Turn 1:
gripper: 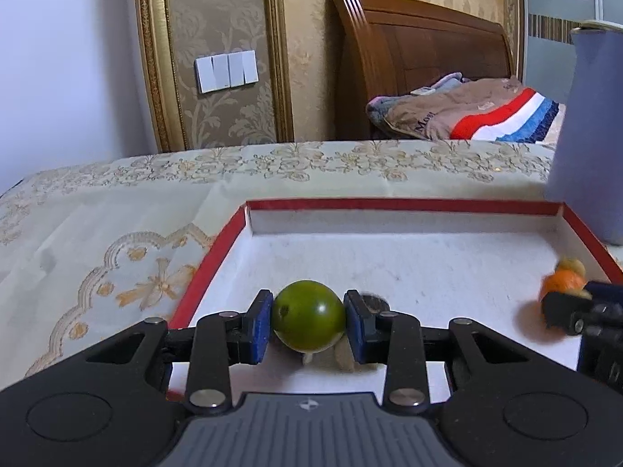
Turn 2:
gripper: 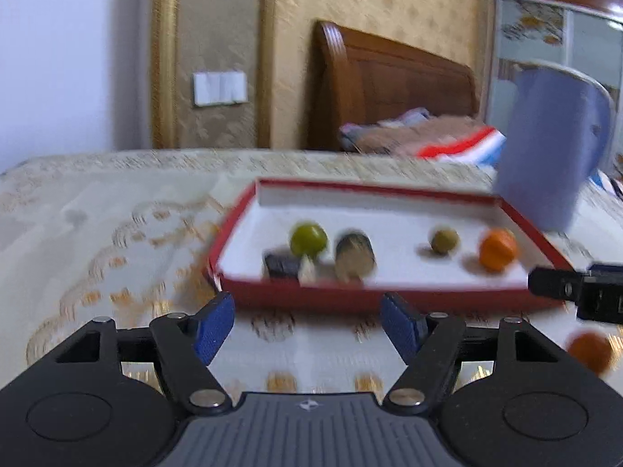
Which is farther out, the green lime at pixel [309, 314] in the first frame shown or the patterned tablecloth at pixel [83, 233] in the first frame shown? The patterned tablecloth.
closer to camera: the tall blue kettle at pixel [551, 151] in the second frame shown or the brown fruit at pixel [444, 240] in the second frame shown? The brown fruit.
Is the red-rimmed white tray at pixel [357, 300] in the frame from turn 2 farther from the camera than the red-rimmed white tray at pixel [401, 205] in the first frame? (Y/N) N.
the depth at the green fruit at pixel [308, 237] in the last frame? 0.300 m.
